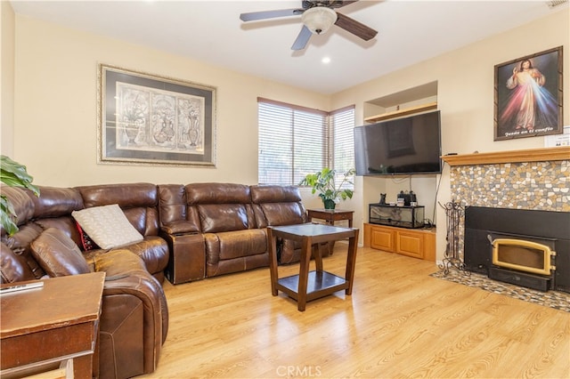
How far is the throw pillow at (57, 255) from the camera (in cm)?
143.9
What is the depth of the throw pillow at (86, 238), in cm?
272.3
